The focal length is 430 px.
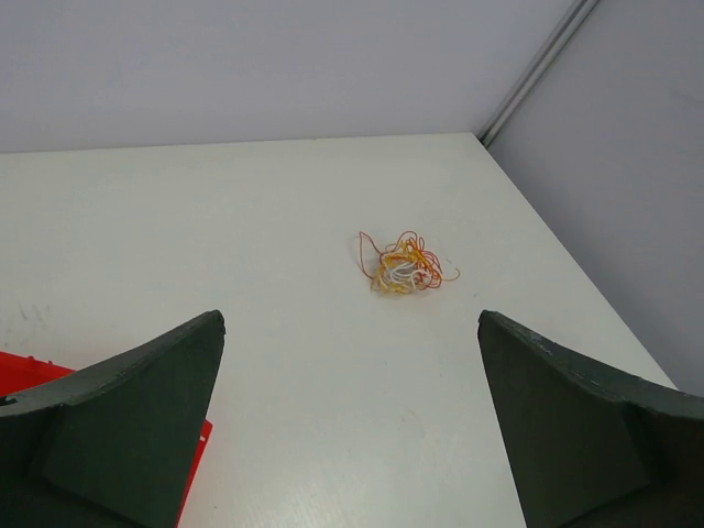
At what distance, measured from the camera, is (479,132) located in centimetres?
96.1

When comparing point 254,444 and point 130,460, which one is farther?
point 254,444

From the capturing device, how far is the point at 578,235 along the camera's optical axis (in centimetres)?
85.2

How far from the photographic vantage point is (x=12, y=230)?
1.495ft

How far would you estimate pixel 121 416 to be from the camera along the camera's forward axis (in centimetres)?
8.5

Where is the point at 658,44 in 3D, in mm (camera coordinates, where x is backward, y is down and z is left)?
(-683, -362, -485)

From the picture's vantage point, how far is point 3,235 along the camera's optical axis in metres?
0.449

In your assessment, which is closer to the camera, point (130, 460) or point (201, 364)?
point (130, 460)

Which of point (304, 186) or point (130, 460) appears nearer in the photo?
point (130, 460)

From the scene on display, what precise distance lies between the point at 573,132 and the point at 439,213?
0.331 metres

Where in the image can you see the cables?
(404, 265)

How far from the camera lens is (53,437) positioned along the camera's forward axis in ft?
0.216

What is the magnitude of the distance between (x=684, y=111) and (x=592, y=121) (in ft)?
0.471

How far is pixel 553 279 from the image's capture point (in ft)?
2.467

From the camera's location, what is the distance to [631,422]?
68mm

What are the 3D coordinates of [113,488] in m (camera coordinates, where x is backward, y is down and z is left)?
(-0.082, 0.042, 0.046)

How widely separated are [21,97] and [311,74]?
1.156 ft

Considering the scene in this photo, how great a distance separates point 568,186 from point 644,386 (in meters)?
0.871
